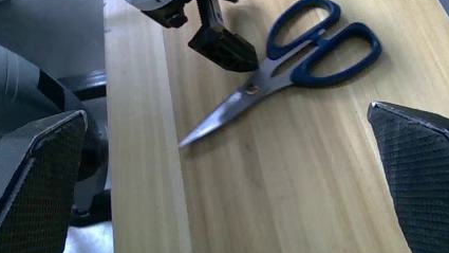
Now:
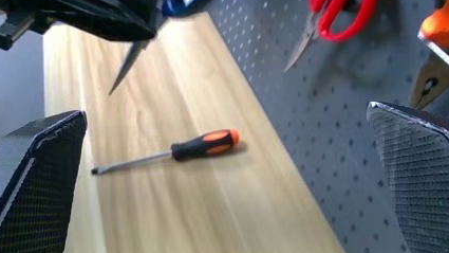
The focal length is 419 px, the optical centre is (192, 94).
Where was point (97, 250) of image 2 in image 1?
[154, 46]
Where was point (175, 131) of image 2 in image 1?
out of view
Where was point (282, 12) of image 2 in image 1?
out of view
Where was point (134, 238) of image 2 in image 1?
hidden
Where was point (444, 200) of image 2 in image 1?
on the gripper
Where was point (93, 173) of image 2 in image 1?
out of view
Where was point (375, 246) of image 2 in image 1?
out of view
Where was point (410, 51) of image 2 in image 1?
out of view
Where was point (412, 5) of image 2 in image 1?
out of view
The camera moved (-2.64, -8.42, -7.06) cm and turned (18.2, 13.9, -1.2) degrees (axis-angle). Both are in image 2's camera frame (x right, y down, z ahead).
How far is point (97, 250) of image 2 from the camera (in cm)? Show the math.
Match in image 1: (154, 46)
Lens distortion: small
Without the rotation = (154, 46) rotated by (-18.2, -13.9, 1.2) degrees = (44, 180)
Parallax in y = 180 - 250 = -70 px
Pixels from centre = 180 - 94 = 86 px
Depth = (focal length * move down - pixels from centre * move ahead) / parallax = (419 * (-8.42) - 86 * (-7.06)) / (-70) = (-3527.98 - (-607.16)) / (-70) = -2920.82 / (-70) = 41.7 cm
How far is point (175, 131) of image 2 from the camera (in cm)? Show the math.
Match in image 1: out of view, so can't triangulate
Depth by eye ≈ 54.2 cm
